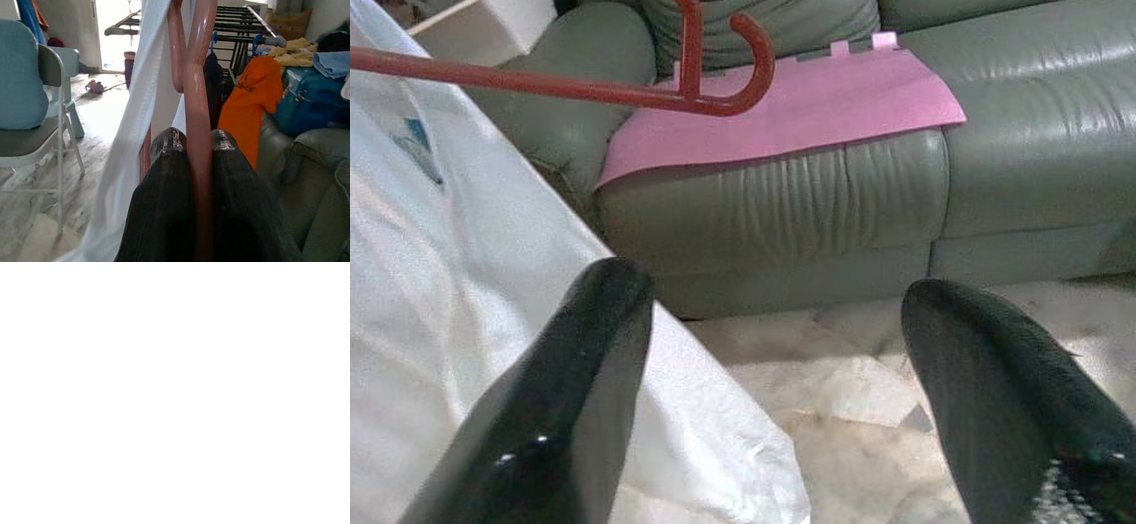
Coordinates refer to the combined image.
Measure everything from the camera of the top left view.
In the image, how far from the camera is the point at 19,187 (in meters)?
1.188

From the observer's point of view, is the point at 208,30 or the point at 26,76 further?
the point at 26,76

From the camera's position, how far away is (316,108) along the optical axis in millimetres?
842

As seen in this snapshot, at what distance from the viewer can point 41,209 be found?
1075 millimetres

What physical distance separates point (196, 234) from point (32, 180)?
141.2 cm

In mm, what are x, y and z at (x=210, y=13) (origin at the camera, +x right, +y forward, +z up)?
(13, 85, 44)

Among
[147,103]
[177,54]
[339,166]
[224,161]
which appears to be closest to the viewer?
[224,161]

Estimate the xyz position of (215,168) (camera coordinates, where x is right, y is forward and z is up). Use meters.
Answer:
(0.012, 0.069, -0.011)

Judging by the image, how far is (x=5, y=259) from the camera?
876 millimetres

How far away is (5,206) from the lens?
1082 millimetres

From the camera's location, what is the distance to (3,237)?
0.947 meters

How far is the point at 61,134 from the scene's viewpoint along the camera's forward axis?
3.285 ft

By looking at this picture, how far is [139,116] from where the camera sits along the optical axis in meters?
0.147

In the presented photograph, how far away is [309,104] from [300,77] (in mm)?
111

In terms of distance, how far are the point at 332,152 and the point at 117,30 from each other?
72.9 centimetres

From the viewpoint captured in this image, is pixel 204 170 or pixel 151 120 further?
pixel 151 120

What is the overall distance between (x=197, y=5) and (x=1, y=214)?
4.307 ft
